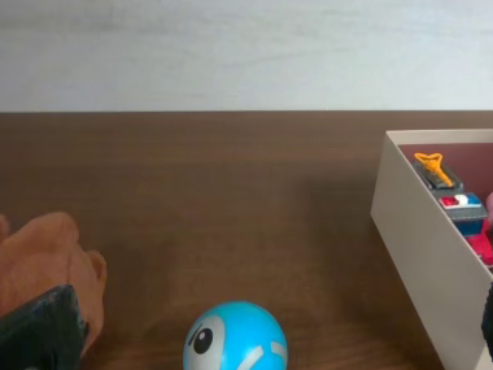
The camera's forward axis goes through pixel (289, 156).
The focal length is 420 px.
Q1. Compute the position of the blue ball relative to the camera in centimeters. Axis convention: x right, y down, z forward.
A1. (-2.7, 9.7, 22.0)

